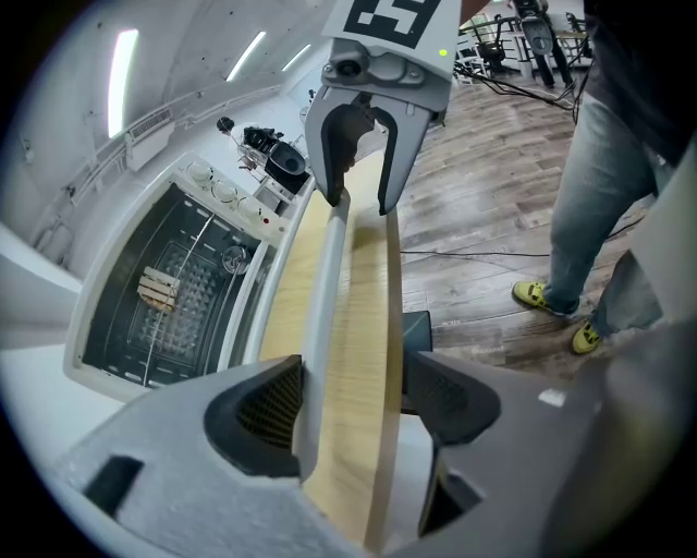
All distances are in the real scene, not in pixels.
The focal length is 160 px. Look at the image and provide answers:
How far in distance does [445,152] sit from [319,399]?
1.785 metres

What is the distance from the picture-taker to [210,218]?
9.25 inches

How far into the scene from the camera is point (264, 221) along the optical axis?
0.323m

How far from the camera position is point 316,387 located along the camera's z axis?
0.280 ft

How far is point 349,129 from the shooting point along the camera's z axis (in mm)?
134

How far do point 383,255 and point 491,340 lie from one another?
0.736 m

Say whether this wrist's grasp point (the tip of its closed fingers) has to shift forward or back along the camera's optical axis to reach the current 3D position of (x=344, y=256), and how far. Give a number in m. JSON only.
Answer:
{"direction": "forward", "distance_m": 0.073}

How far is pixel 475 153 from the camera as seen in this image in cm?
94.2

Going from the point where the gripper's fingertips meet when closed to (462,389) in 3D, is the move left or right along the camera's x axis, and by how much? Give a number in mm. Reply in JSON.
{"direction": "right", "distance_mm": 34}

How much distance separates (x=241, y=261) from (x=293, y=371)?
1.106 feet

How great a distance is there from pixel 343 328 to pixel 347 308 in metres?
0.018

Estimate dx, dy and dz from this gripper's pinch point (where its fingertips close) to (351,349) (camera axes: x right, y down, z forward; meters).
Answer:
(-0.009, 0.006, 0.016)

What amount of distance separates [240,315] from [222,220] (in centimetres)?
19.0

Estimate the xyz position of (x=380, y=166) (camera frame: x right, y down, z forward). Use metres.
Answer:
(0.044, -0.175, 0.233)

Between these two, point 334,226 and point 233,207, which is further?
point 233,207

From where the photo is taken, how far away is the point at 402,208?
1.179m

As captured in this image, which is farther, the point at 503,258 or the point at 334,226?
the point at 503,258

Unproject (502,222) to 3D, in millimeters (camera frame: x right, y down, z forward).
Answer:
(802, -284, 680)

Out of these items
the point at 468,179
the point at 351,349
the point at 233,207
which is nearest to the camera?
the point at 351,349

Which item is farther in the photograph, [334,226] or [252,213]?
[252,213]

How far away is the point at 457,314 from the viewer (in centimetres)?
67.8

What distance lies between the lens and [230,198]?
26.1cm

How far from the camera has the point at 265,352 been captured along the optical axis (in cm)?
19.9

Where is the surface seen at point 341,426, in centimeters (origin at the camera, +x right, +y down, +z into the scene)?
(-0.9, 11.5, 9.9)

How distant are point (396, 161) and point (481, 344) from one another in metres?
0.778

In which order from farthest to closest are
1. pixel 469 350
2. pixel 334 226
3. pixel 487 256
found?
pixel 487 256, pixel 469 350, pixel 334 226

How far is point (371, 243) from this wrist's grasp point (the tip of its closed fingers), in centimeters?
10.3
